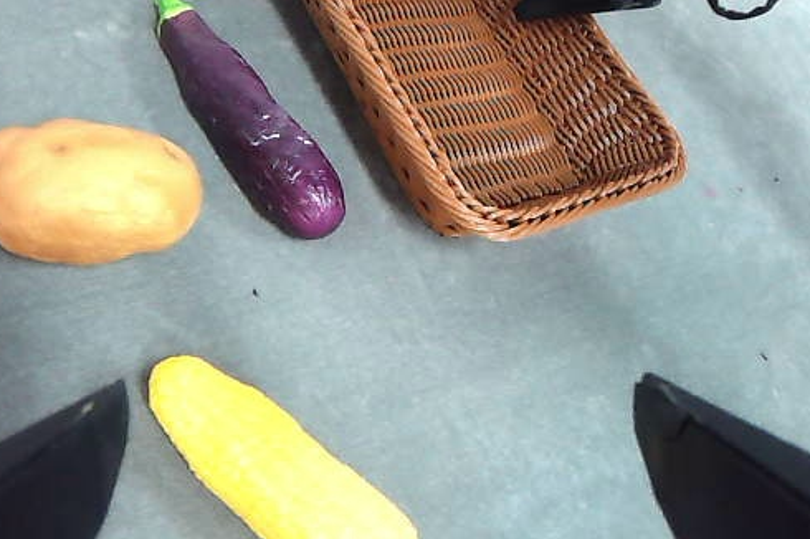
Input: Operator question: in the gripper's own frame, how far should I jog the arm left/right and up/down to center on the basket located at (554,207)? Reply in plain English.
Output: To center the basket located at (554,207) on the tool axis, the gripper moves 8.7 centimeters to the right and 4.2 centimeters down.
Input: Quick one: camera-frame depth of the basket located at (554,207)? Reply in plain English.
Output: From where the picture was taken, the basket is about 38.5 centimeters away.
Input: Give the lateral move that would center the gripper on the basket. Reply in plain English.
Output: The left-right offset of the basket with respect to the end effector is 8.7 centimeters to the right.
